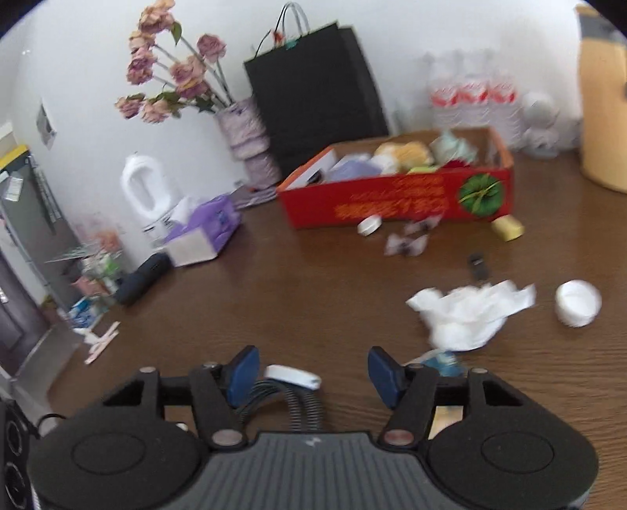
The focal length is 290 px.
<question>Can you tell how far the crumpled white tissue at 470,310 is from the camera (m)?</question>
<answer>Around 0.190 m.</answer>
<question>From the camera, how far is pixel 279,354 (m)?</question>
<answer>Around 0.266 m.</answer>
<question>Need the closer of the white cap at 369,224 and the yellow block at 508,230 to the camera.</question>
<answer>The yellow block.</answer>
<question>Which is at less depth: pixel 412,255 or the small black clip at 478,267?</question>
<answer>The small black clip at 478,267.</answer>
<question>What is the true 3D distance from the white cap at 369,224 to the crumpled white tissue at 470,310 (m)?</question>
<answer>Around 0.207 m.</answer>
